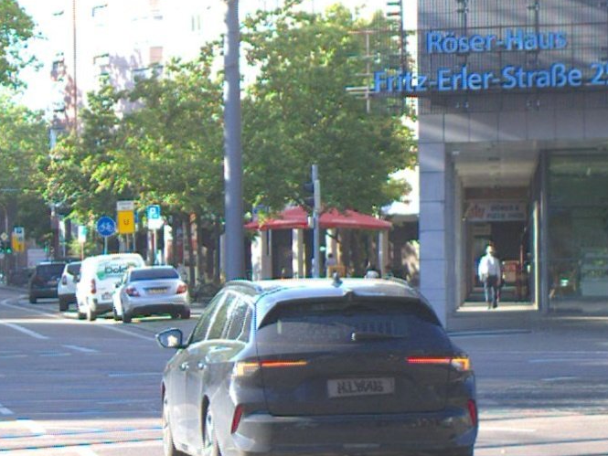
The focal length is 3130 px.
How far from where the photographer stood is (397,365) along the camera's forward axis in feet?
65.8

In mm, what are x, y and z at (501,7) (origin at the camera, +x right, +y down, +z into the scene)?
(4031, -4485, 64783)

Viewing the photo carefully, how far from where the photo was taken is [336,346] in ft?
66.0

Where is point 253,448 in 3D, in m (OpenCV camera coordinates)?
(-0.33, 1.43, 20.51)

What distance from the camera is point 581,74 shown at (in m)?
62.7

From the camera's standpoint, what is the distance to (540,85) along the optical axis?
63286 mm

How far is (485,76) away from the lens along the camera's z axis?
63.4 m

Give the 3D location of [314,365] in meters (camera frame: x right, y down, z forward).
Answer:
(0.07, 0.86, 19.95)

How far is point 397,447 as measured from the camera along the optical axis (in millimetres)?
19984

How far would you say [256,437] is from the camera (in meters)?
20.4

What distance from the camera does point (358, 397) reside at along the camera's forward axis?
19.8 metres

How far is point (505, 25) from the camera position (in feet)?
208
